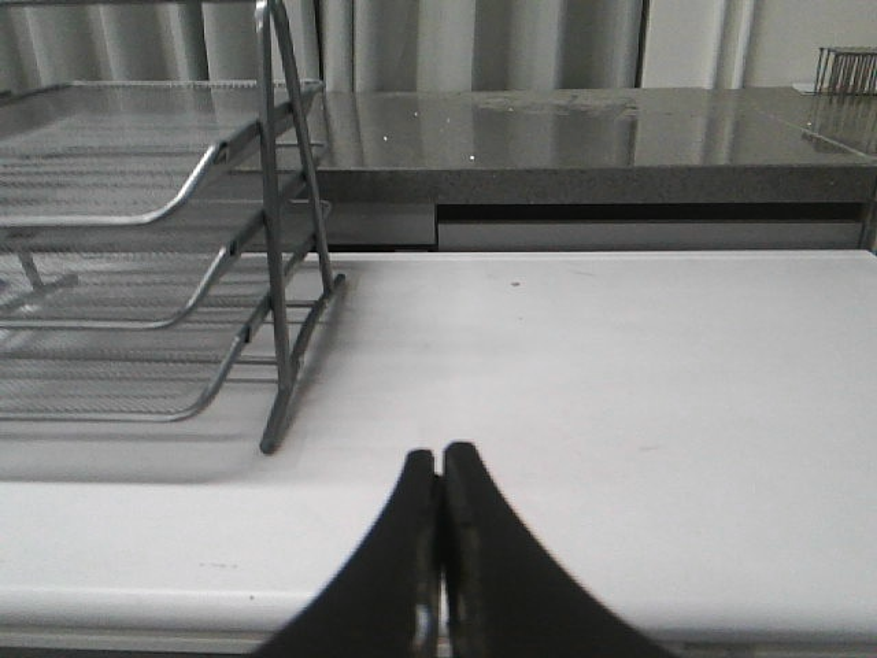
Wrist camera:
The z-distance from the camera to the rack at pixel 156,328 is 376 millimeters.
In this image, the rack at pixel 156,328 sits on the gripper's left.
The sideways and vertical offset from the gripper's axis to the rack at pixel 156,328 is 158 millimeters left and 69 millimeters down.
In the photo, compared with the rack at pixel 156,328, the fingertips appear lower.
